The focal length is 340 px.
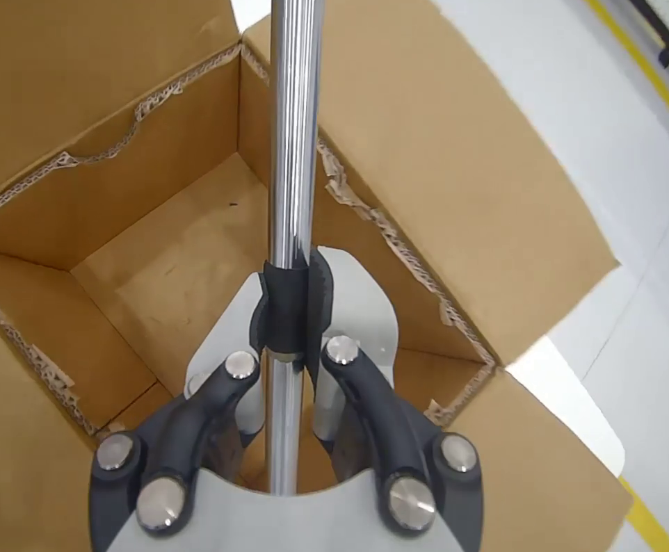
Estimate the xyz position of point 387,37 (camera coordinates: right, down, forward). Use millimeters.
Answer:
(37, -167, 232)

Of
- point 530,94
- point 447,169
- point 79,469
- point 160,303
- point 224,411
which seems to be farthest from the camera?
point 530,94

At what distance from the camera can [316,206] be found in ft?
1.025

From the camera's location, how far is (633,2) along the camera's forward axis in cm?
149.4

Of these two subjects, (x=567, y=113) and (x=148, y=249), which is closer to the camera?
(x=148, y=249)

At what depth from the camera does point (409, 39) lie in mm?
235

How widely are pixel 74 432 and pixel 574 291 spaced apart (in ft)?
1.129

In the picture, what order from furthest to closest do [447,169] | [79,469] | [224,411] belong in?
1. [447,169]
2. [79,469]
3. [224,411]

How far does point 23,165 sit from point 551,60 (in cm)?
187.4

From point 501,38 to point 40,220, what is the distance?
5.619ft

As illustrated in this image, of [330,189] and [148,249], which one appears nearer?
[330,189]

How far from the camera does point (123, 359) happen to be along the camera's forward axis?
28.0cm

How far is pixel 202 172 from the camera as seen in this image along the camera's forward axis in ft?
1.101

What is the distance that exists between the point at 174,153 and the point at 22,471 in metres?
0.232

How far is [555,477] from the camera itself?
0.244 meters

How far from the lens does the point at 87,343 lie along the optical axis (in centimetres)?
24.0

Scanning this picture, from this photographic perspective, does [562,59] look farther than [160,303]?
Yes

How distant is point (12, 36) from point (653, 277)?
197.6 centimetres

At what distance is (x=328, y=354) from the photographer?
86 mm

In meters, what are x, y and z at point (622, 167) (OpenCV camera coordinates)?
(1.229, -0.451, 1.470)

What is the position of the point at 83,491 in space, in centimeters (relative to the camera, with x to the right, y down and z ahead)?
(-13.6, 11.8, 16.9)

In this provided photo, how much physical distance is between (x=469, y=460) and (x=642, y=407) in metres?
1.774

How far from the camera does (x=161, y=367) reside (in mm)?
320
